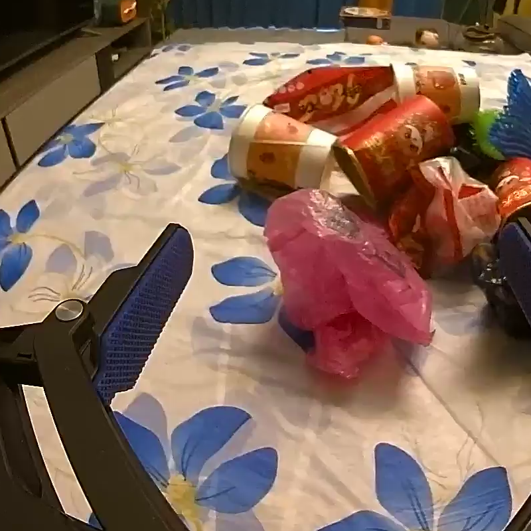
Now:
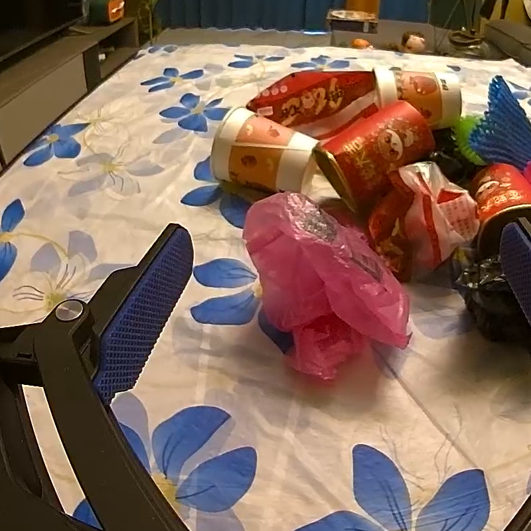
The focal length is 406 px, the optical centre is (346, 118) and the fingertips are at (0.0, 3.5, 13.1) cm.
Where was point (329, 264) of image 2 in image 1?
[352, 261]
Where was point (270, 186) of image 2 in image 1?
[289, 183]
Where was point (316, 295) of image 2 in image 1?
[338, 292]
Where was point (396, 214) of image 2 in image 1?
[417, 209]
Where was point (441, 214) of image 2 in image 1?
[463, 209]
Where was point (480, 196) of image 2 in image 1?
[500, 191]
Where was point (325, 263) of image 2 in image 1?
[348, 261]
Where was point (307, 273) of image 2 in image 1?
[329, 271]
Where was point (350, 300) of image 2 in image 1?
[372, 297]
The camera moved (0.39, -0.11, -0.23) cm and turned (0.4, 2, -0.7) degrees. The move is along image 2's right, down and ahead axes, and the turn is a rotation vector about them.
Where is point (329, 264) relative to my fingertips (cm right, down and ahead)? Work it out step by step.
Match in image 1: (352, 261)
Lens distortion: small
Without the rotation = (352, 261) rotated by (-0.4, -2, 0.7) degrees = (336, 264)
Parallax in x = 336 - 329 = 7 px, too small to triangulate
Depth by eye ~ 20.3 cm
Right of the camera ~ -0.9 cm
Down from the camera ~ 7.7 cm
Offset = (right, down, depth) - fingertips = (-0.9, 7.7, 20.3) - (0.0, 3.5, 13.1) = (-0.9, 4.2, 7.2) cm
Is that point where the fingertips would close? no
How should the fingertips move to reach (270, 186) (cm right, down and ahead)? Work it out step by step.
Match in image 1: (289, 183)
Lens distortion: small
Without the rotation = (289, 183) rotated by (-0.4, -2, 0.7) degrees = (274, 185)
Parallax in x = 274 - 270 = 4 px, too small to triangulate
Depth by eye ~ 33.0 cm
Right of the camera ~ -6.3 cm
Down from the camera ~ 5.7 cm
Offset = (right, down, depth) - fingertips = (-6.3, 5.7, 33.0) - (0.0, 3.5, 13.1) = (-6.3, 2.2, 19.9) cm
Is that point where the fingertips would close? no
